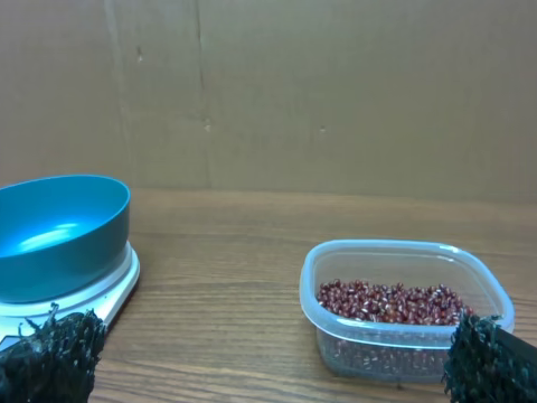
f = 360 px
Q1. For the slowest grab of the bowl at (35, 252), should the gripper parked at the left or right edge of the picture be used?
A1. right

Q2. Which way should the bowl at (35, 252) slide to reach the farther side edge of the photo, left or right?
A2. right

